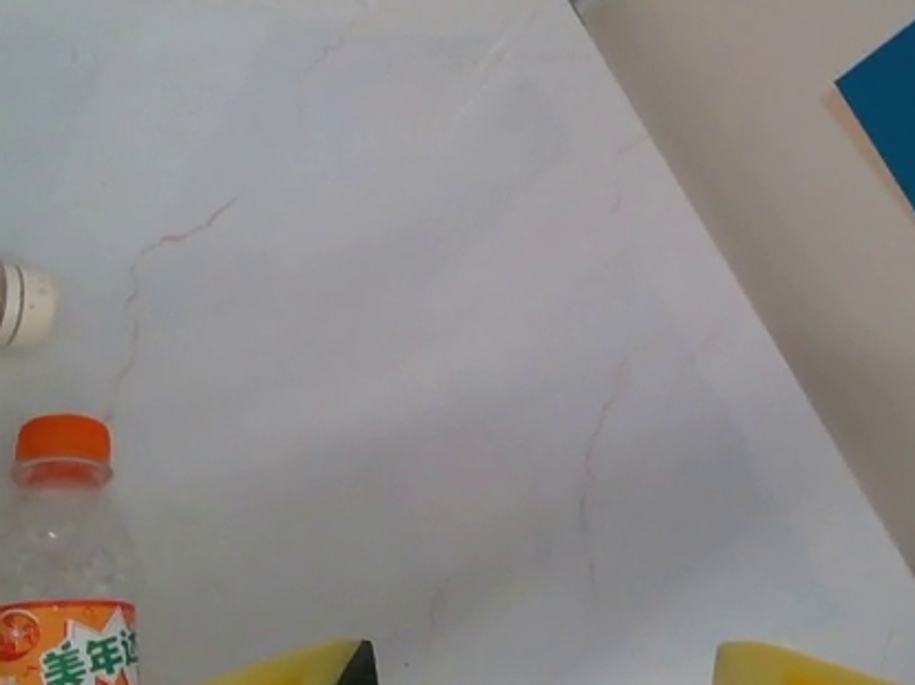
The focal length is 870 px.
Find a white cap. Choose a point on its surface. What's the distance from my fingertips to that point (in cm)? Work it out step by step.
Where the fingertips would meet: at (539, 684), depth ≈ 9.4 cm
White cap: at (29, 297), depth ≈ 32.1 cm
Forward = object depth - fingertip depth = 32.1 - 9.4 = 22.7 cm
Right of the fingertips ≈ -18.6 cm
Down from the fingertips ≈ -5.9 cm
Total distance = √(forward² + right² + down²) = √(22.7² + (-18.6)² + (-5.9)²) = 29.9 cm
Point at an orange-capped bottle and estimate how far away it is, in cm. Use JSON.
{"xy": [45, 661], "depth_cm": 25.0}
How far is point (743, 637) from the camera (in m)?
0.53
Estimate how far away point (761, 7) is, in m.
0.73
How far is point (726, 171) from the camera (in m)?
0.78
